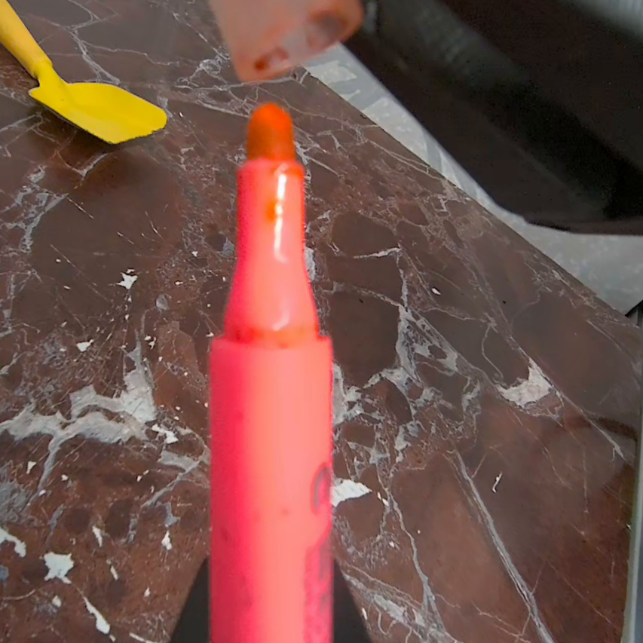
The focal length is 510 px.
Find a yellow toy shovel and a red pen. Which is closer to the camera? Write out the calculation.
Yellow toy shovel: pixel (108, 111), depth ≈ 36.8 cm
Red pen: pixel (269, 350), depth ≈ 5.5 cm
Depths: 5.5 < 36.8
Closer: red pen
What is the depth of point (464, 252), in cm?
46.5
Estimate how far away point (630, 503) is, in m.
0.331
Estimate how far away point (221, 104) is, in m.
0.467
